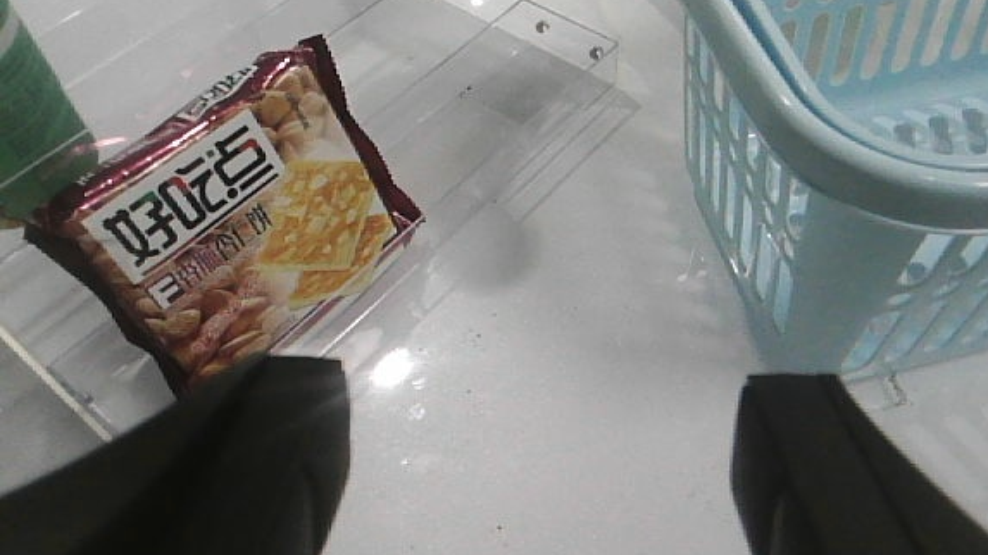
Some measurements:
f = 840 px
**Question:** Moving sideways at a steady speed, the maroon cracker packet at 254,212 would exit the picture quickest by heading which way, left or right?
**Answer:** left

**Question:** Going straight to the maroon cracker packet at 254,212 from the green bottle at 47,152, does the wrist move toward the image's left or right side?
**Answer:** right

